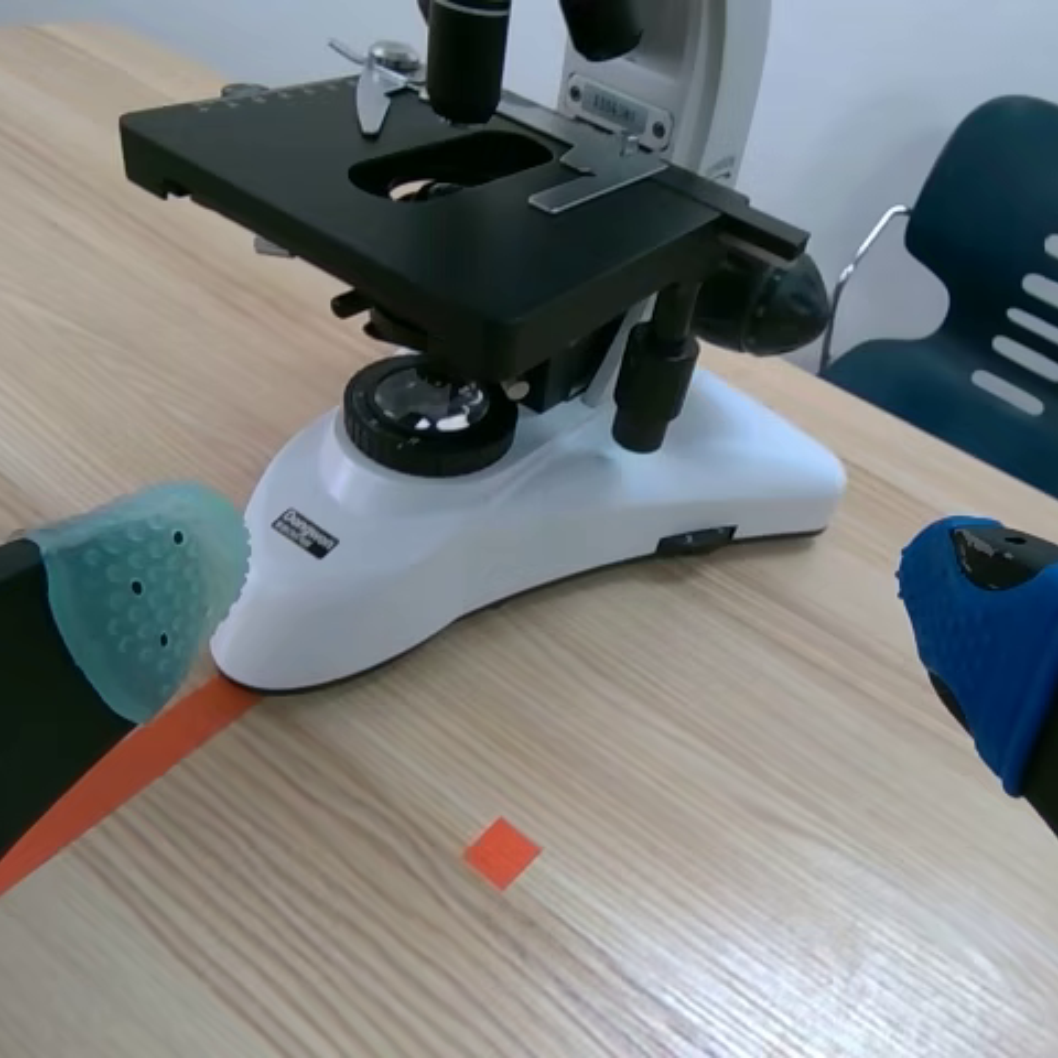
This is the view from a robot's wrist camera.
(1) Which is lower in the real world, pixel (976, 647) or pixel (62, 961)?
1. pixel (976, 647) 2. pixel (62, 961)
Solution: 2
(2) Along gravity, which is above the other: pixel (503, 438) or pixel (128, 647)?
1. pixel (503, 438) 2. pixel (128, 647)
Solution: 2
